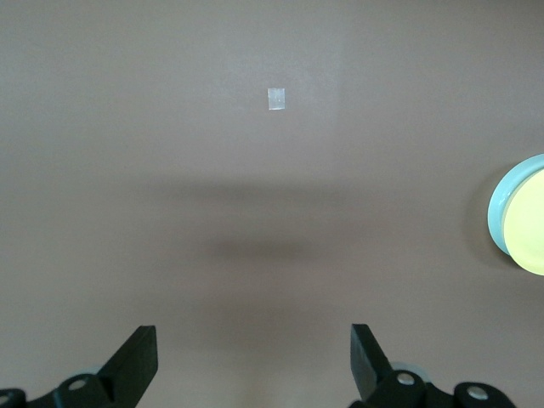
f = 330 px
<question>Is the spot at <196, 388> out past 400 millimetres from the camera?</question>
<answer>yes</answer>
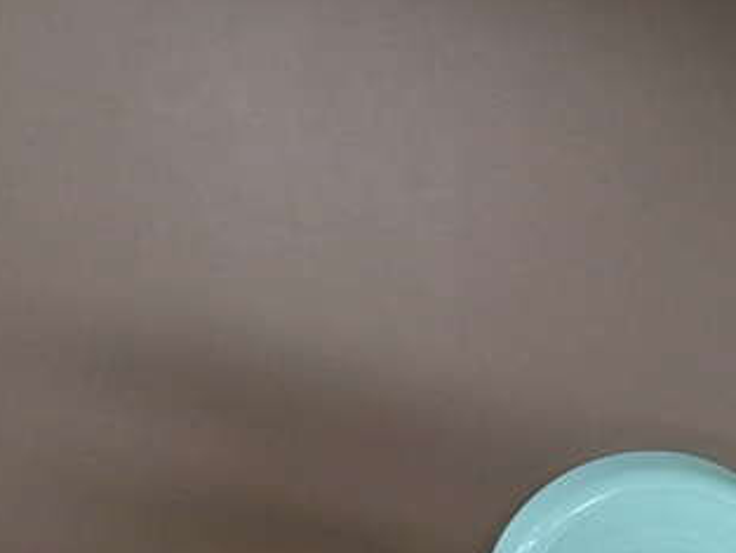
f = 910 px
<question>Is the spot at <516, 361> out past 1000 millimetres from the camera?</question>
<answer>no</answer>
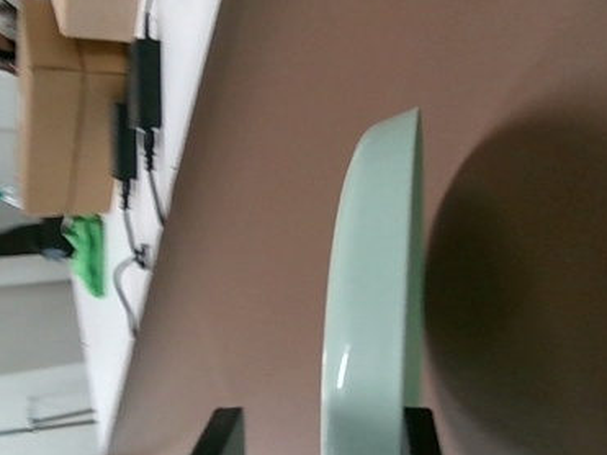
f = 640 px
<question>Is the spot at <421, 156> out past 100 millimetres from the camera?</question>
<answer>yes</answer>
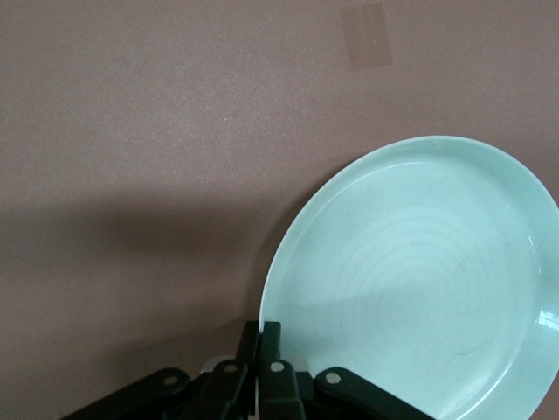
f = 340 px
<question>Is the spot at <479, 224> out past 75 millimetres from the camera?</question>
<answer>yes</answer>
